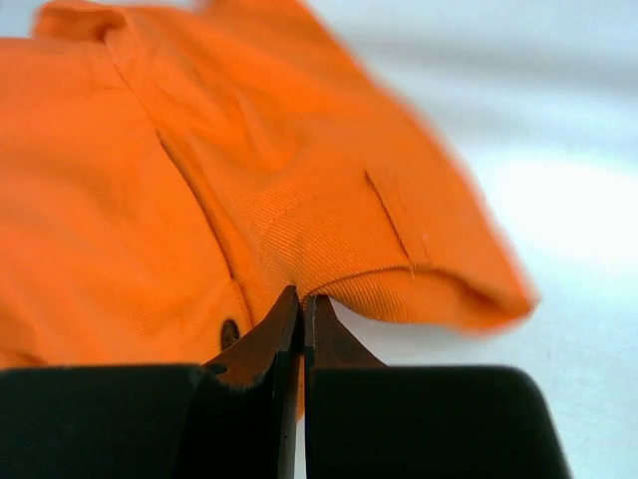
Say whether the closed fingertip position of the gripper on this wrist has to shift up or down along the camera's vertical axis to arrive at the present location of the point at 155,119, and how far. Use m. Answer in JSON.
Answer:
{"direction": "up", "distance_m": 0.108}

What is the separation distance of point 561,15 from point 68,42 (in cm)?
38.4

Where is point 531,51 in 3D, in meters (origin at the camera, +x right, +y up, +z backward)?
(0.158, 0.143, -0.292)

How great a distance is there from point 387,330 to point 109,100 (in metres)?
0.276

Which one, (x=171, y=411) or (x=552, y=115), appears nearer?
(x=171, y=411)

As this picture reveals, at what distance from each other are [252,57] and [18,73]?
18.8cm

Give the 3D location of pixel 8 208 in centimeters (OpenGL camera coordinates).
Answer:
(-21.7, 2.4, -27.0)

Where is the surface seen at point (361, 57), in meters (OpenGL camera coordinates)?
(0.035, 0.160, -0.340)

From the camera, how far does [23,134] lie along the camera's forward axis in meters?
0.287

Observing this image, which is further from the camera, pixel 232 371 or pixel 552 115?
pixel 552 115

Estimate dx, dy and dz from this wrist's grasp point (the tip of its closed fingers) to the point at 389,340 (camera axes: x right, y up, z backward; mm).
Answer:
(58, -57, -155)

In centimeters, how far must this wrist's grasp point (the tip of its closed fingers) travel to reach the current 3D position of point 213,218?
12.6

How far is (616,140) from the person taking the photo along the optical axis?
0.267m

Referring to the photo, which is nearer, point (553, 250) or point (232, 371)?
point (232, 371)

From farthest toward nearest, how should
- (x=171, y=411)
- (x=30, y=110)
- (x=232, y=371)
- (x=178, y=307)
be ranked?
(x=30, y=110)
(x=178, y=307)
(x=232, y=371)
(x=171, y=411)

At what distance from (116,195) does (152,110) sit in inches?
2.64

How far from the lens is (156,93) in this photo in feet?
0.929

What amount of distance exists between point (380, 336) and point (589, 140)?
206mm

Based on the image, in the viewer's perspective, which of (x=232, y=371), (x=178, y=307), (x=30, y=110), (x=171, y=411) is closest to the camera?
(x=171, y=411)

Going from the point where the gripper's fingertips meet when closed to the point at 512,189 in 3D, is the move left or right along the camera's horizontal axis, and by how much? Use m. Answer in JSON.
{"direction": "right", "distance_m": 0.146}

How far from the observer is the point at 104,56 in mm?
308

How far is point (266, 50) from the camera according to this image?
0.941ft

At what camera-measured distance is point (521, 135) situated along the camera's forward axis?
28.9cm

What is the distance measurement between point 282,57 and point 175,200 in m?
0.129

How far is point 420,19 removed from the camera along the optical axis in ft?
1.068

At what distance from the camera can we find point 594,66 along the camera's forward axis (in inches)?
10.89

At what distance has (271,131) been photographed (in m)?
0.250
